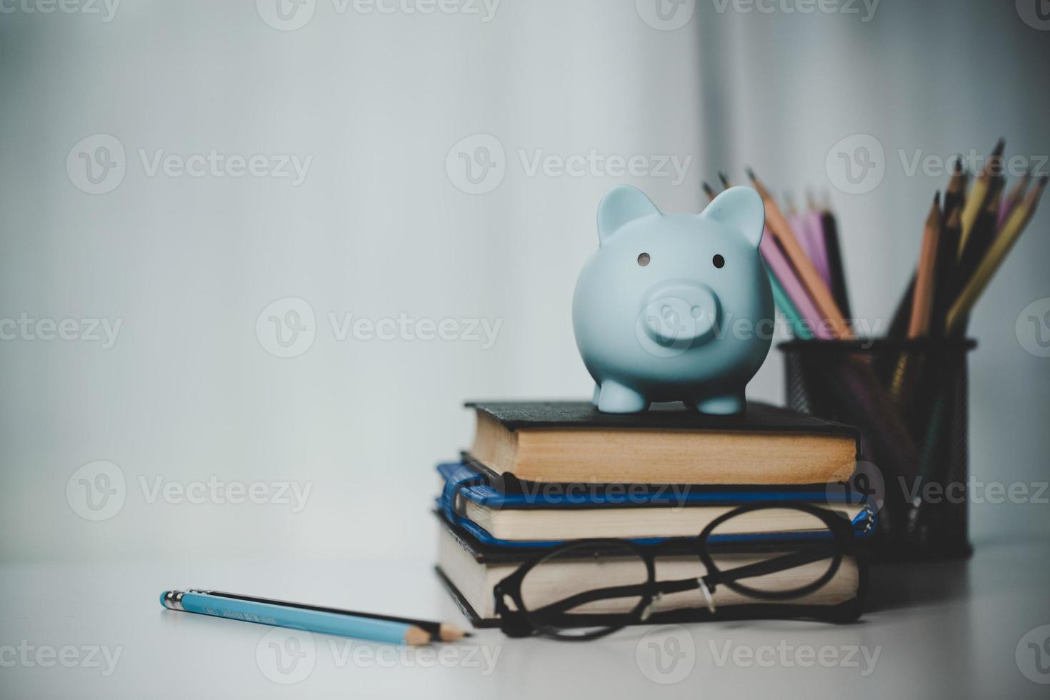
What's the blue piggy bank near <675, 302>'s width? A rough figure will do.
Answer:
Something like 85 millimeters.
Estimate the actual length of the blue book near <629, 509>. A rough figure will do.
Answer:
around 177 millimeters
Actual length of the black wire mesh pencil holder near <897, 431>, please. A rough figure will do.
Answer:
Approximately 122 millimeters.
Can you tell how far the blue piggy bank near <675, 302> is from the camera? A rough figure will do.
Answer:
It's roughly 565 millimeters from the lens.
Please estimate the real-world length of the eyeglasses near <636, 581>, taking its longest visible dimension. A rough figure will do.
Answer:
Looks like 146 millimeters.
